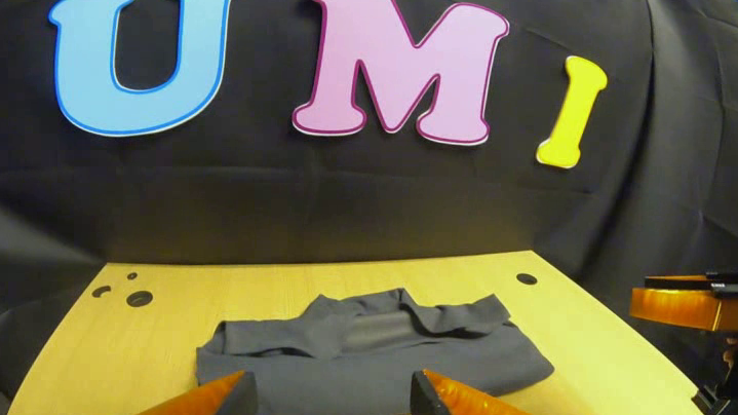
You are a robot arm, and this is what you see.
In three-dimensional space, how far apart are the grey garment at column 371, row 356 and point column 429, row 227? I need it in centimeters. 33.3 centimeters or so.
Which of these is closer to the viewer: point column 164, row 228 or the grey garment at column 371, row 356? Closer: the grey garment at column 371, row 356
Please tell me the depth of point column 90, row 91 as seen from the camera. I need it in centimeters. 33.7 centimeters from the camera.
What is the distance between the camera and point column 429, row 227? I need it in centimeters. I'd say 66.9 centimeters.
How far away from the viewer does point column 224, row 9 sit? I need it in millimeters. 356 millimeters.
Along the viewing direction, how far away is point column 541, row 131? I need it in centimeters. It's 60.2 centimeters away.
